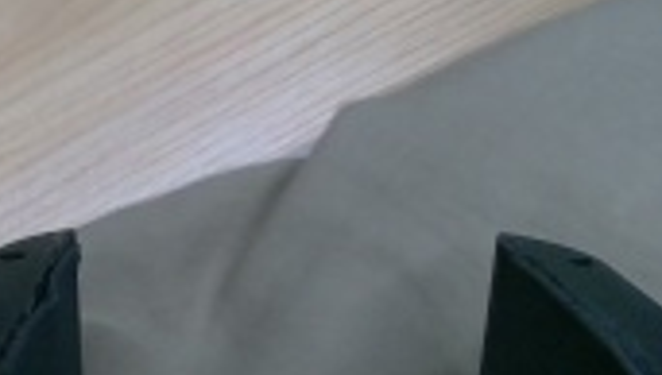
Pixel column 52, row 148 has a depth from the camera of 16.5 centimetres.
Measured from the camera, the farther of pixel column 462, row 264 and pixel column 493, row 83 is pixel column 493, row 83.
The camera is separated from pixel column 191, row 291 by 15.8 centimetres.
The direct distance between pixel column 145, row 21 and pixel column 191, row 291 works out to 6.7 centimetres.
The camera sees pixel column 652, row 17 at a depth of 22.1 centimetres.
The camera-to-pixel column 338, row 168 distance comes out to 17.7 centimetres.
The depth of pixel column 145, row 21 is 18.9 centimetres.
